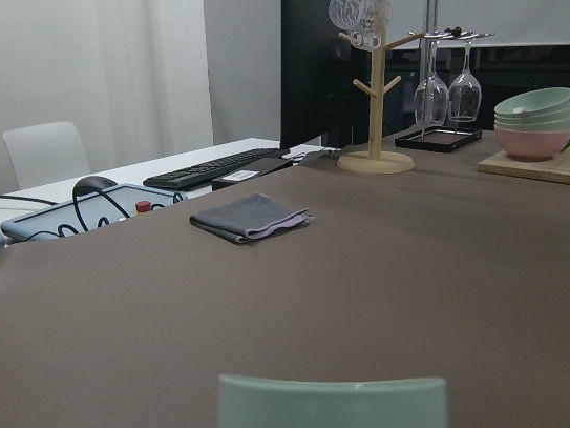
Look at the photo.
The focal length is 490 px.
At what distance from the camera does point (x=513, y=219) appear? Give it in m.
It's about 0.652 m away.

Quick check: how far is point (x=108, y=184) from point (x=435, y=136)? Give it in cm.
About 79.8 cm.

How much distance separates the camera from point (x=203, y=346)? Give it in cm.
About 40.0 cm from the camera.

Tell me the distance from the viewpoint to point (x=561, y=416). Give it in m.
About 0.311 m from the camera.

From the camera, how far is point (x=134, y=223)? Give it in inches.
Roughly 27.1 in.

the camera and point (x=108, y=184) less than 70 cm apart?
no

